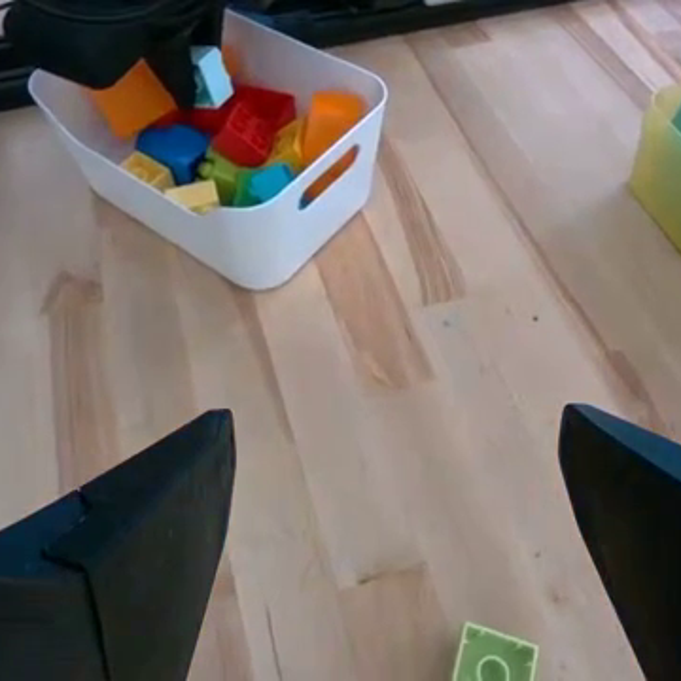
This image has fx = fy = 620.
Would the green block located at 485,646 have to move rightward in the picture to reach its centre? No
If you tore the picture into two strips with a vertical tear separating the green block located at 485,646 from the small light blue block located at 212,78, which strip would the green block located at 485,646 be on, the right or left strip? Right
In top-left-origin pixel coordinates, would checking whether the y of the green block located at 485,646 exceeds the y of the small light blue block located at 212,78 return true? Yes
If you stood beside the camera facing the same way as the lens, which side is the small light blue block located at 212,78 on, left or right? Left
